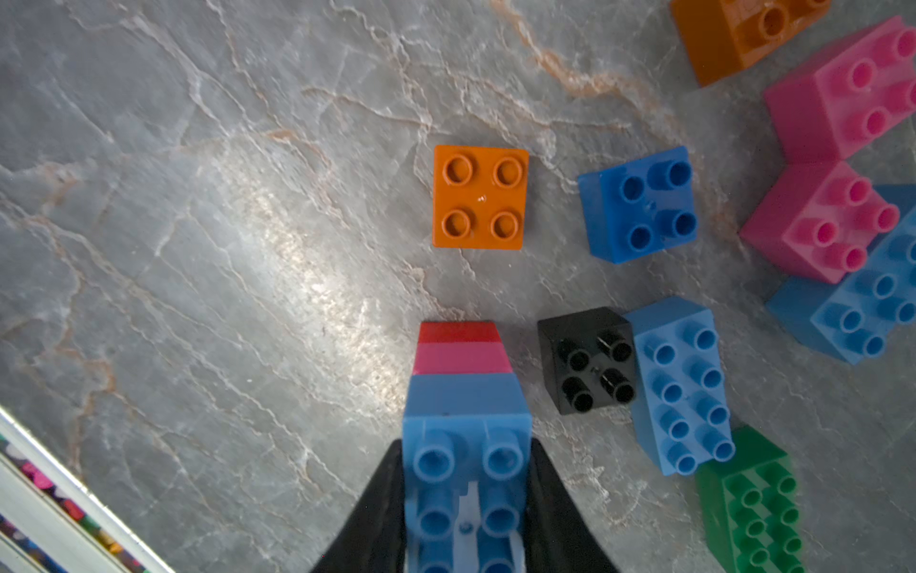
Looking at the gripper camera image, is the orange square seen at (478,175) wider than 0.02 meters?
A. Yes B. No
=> A. Yes
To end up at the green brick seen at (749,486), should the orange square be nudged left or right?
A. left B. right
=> B. right
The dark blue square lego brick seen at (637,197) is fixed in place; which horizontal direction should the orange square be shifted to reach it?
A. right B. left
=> A. right
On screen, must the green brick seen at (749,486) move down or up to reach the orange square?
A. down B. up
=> B. up
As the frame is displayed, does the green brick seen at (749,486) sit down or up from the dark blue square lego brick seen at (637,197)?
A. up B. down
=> B. down
